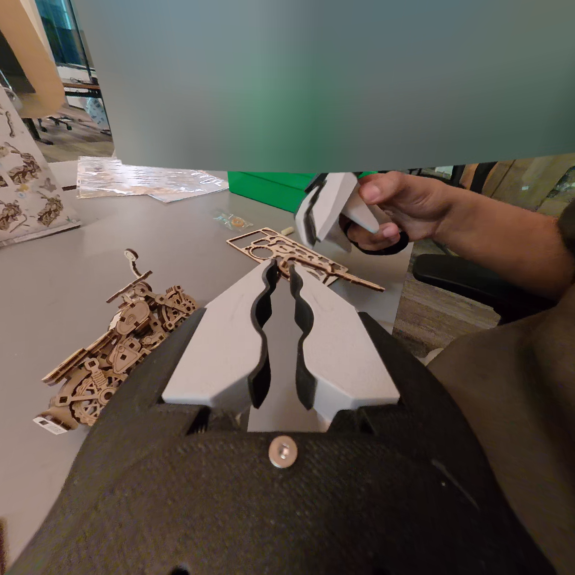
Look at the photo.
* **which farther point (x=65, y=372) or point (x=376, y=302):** point (x=376, y=302)
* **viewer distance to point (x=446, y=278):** 330 mm
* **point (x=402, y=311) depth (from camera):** 1422 mm
